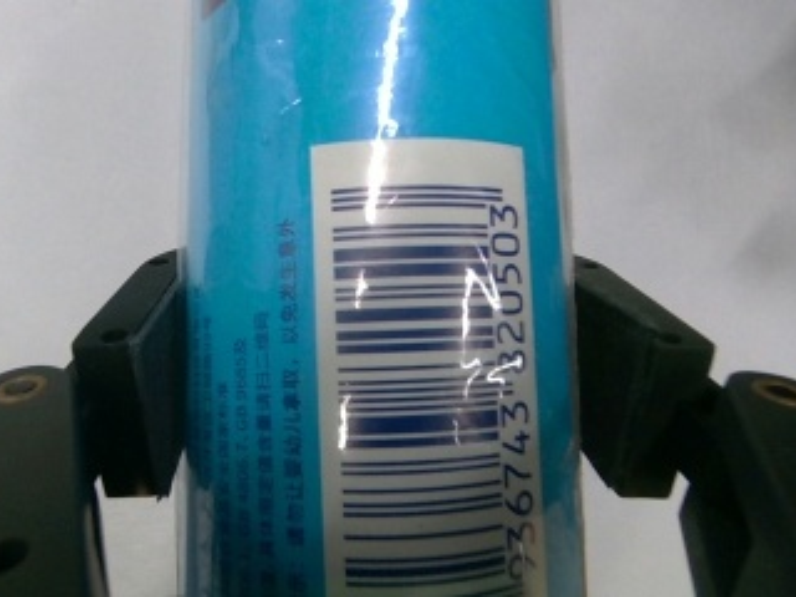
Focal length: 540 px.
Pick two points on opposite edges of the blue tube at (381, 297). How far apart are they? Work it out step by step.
True size ≈ 5.5 cm
Endpoints: (190, 297), (568, 297)
Apparent size = 568 - 190 = 378 px
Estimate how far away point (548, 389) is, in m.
0.072
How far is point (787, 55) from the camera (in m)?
0.231
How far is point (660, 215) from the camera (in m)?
0.220
